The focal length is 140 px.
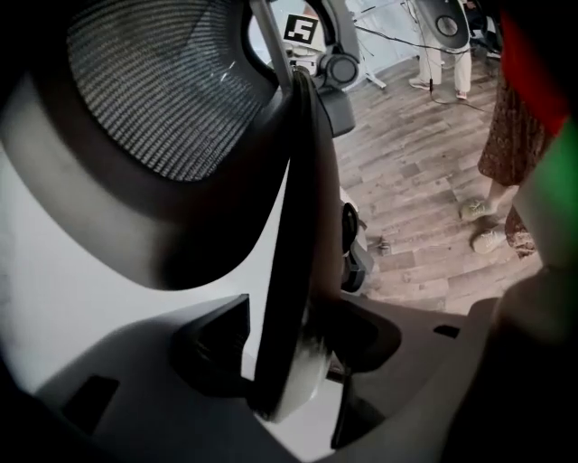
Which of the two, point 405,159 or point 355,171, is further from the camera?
point 355,171

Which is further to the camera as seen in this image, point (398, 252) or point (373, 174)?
point (373, 174)

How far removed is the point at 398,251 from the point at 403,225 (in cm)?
18.0

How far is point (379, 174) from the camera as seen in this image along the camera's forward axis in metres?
0.955

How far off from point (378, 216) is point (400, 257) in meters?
0.330

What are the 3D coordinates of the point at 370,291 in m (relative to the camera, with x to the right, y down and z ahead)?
(0.569, 0.430, 0.819)

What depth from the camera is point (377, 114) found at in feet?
3.439

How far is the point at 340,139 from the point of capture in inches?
53.83

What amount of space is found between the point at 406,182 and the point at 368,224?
1.439 ft

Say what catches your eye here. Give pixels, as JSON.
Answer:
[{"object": "mesh", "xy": [162, 90]}]

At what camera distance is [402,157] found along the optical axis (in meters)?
0.828

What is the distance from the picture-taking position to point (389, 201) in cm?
86.1

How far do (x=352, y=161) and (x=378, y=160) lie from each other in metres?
0.260

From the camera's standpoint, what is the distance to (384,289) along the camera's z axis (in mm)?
754

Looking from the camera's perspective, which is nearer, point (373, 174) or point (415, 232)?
point (415, 232)

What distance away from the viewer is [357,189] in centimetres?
108.1

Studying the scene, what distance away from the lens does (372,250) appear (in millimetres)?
885

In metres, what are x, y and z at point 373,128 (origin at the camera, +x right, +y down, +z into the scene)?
(0.860, -1.029, 1.067)
